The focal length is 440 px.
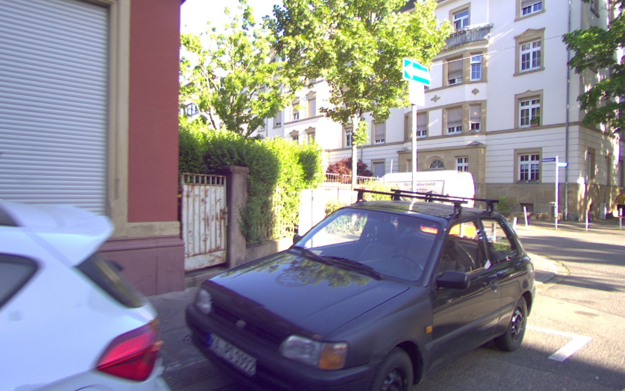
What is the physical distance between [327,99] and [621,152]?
2421 centimetres

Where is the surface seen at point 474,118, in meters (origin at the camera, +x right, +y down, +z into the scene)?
(10.18, -4.71, 29.02)

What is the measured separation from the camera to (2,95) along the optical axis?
4.37 meters

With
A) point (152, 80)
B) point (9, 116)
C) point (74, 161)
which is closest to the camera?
point (9, 116)

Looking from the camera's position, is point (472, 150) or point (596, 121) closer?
point (596, 121)

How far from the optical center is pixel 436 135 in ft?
104

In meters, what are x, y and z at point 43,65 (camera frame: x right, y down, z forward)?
(-3.05, -1.42, 4.66)

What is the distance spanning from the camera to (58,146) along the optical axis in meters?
4.80

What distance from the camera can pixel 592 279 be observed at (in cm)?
839

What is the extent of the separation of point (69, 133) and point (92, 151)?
334mm

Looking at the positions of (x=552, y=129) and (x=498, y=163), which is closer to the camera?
(x=552, y=129)

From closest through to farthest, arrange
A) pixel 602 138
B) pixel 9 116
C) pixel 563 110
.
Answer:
pixel 9 116 → pixel 563 110 → pixel 602 138

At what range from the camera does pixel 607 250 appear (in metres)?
12.2

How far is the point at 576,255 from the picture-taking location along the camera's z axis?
11.1 m

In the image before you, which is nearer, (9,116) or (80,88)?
(9,116)

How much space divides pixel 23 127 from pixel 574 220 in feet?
83.0

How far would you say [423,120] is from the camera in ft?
105

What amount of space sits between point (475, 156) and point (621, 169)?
10.4 m

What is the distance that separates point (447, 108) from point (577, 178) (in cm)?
881

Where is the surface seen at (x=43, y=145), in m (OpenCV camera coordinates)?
(-3.06, -0.55, 4.67)

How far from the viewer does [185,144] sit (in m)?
10.5

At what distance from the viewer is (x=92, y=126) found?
199 inches

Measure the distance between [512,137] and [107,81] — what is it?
26556 mm
